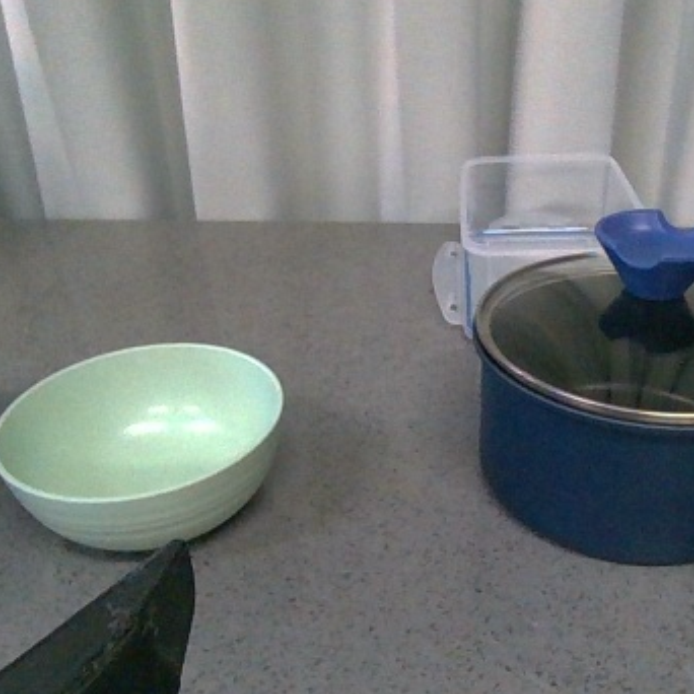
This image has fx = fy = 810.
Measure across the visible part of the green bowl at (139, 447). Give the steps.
Physical span ≈ 12.4 cm
Edges: (7, 481), (279, 413)
Span in the image = √((279 - 7)² + (481 - 413)²) = 280 px
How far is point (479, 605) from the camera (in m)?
0.35
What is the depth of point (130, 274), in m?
0.66
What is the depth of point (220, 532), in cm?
39.3
